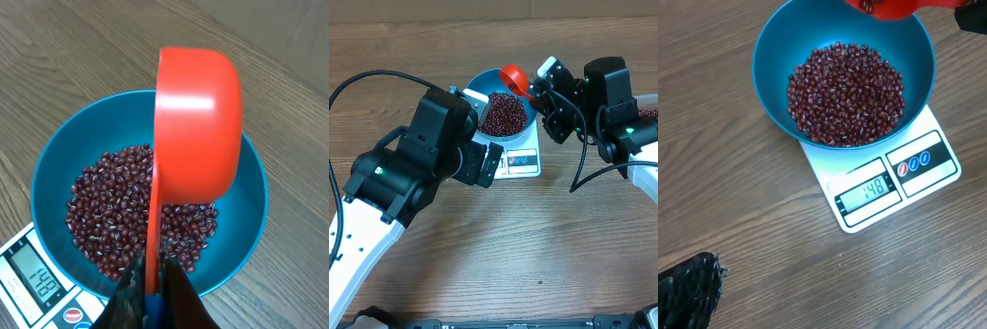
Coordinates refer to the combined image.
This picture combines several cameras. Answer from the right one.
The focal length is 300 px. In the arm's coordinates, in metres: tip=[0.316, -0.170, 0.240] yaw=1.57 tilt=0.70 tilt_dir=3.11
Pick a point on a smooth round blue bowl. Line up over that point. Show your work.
Smooth round blue bowl: at (769, 55)
Spot straight below the gripper: (857, 248)
Error right in the picture ≈ -0.090 m
Error up in the picture ≈ 0.184 m
Picture right, in the arm's axes = (cos(yaw), sin(yaw)) = (cos(1.57), sin(1.57)) = (0.001, 1.000)
Picture up, in the arm's axes = (-sin(yaw), cos(yaw)) = (-1.000, 0.001)
Move = error right · picture right + error up · picture up = -0.090 · (0.001, 1.000) + 0.184 · (-1.000, 0.001) = (-0.184, -0.090) m
Goal = tip + move = (0.316, -0.170) + (-0.184, -0.090) = (0.132, -0.260) m
Distance to move = √((-0.184)² + (-0.090)²) = 0.205 m
Lined up before moving (within 0.02 m)? 0.205 ≥ 0.02, so no
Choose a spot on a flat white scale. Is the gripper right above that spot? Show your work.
Flat white scale: at (889, 186)
Spot straight below the gripper: (857, 248)
Error right in the picture ≈ 0.035 m
Error up in the picture ≈ 0.068 m
Picture right, in the arm's axes = (cos(yaw), sin(yaw)) = (cos(1.57), sin(1.57)) = (0.001, 1.000)
Picture up, in the arm's axes = (-sin(yaw), cos(yaw)) = (-1.000, 0.001)
Move = error right · picture right + error up · picture up = 0.035 · (0.001, 1.000) + 0.068 · (-1.000, 0.001) = (-0.068, 0.035) m
Goal = tip + move = (0.316, -0.170) + (-0.068, 0.035) = (0.248, -0.135) m
Distance to move = √((-0.068)² + 0.035²) = 0.076 m
Lined up (within 0.02 m)? 0.076 ≥ 0.02, so no
